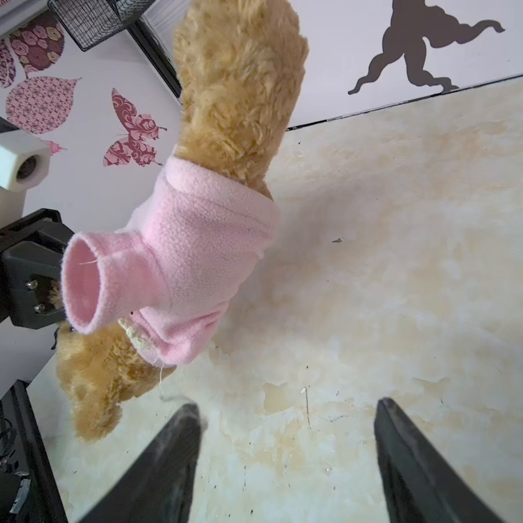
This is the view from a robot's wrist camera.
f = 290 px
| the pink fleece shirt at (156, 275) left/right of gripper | Left. |
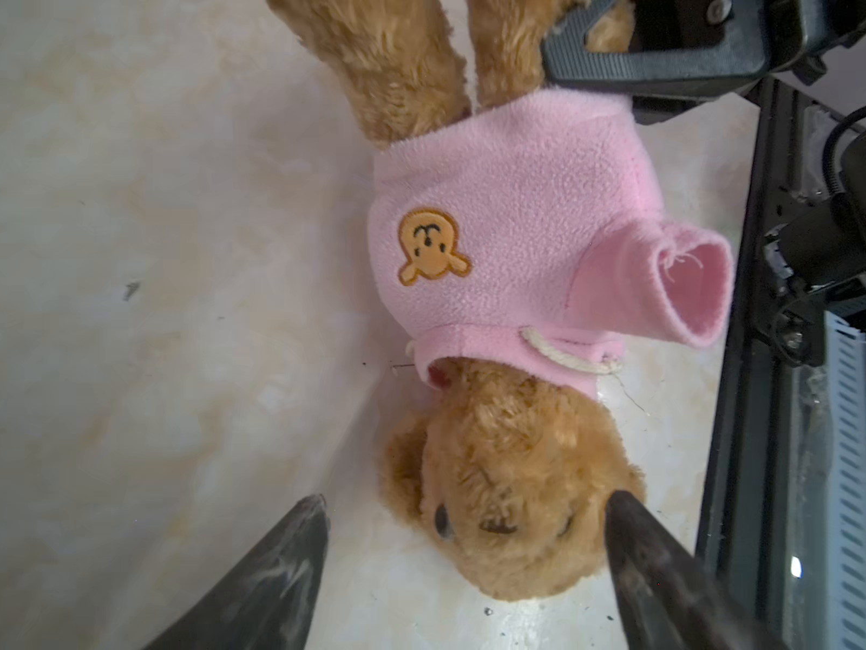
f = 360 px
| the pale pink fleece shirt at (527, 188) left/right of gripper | Right. |
